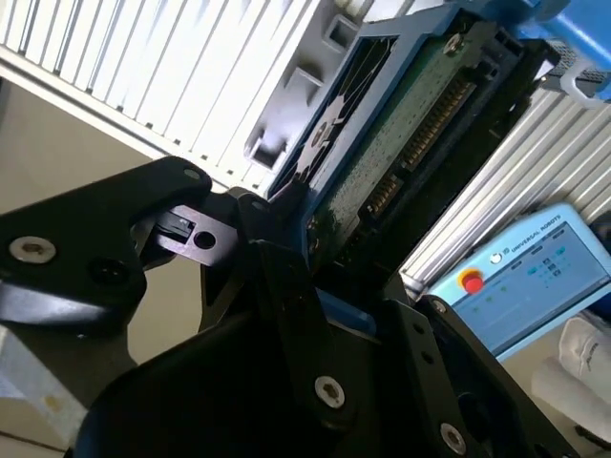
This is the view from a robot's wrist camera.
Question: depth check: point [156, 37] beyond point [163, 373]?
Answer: Yep.

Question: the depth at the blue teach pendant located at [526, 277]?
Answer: About 58.2 centimeters.

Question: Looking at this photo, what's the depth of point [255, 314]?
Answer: About 8.6 centimeters.

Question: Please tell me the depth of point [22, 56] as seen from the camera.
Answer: About 45.7 centimeters.

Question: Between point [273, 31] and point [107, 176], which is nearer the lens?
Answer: Point [273, 31].

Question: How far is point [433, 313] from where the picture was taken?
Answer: About 11.8 centimeters.

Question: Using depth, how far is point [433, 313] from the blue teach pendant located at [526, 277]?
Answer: About 55.8 centimeters.

